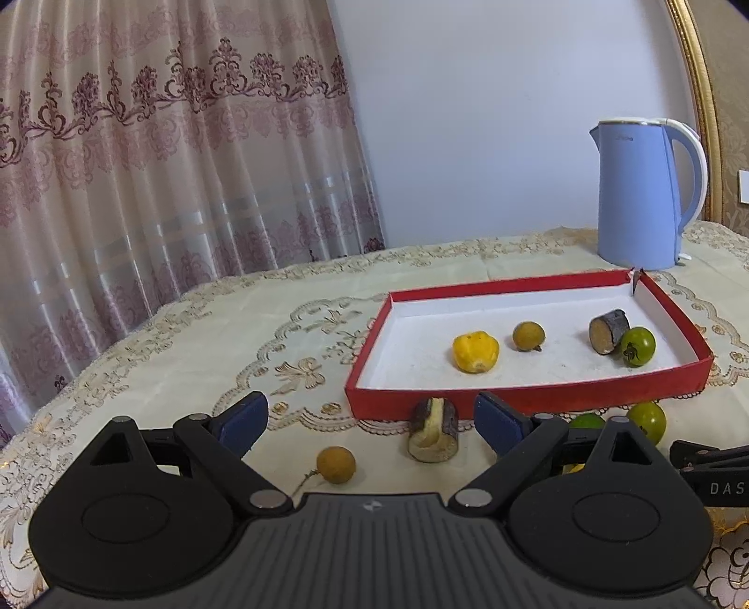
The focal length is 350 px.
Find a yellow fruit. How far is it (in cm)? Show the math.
Pixel: (477, 350)
Opposite edges: (472, 332), (481, 372)
Apparent size = √((481 − 472)² + (372 − 332)²) = 41 px
True size ≈ 3.7 cm
Distance from the camera = focal length × true size ÷ apparent size = 350 × 3.7 ÷ 41 = 31.6 cm
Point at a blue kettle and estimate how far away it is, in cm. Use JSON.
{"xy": [641, 219], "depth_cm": 39.4}
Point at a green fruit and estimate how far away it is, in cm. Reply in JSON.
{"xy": [638, 341], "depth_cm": 23.8}
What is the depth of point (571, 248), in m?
0.54
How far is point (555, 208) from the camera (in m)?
1.09
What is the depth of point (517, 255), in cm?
56.4
